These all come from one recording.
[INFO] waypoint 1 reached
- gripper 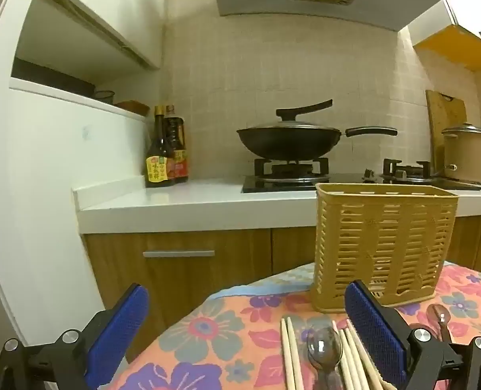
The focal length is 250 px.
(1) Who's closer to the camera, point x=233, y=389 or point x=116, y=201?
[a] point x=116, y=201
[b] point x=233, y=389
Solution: b
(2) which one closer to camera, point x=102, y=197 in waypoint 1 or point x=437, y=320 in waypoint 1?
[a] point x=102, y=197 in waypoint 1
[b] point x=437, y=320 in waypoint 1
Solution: b
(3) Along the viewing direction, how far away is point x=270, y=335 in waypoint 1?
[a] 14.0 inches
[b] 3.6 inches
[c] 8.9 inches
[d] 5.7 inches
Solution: c
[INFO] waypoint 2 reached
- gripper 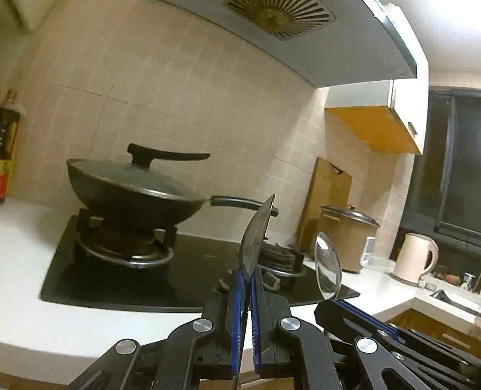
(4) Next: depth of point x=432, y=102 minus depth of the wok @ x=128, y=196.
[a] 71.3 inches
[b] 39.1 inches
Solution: b
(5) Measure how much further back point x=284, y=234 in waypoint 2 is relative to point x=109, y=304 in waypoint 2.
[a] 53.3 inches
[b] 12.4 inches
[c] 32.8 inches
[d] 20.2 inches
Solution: c
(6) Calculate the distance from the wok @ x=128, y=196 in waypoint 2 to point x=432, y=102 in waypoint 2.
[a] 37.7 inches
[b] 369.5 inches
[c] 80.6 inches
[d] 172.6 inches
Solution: c
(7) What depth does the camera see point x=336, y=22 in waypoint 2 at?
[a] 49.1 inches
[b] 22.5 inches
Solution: b
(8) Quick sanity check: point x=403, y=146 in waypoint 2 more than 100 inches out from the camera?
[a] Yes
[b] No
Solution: b
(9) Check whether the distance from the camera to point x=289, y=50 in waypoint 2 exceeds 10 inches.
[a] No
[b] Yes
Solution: b
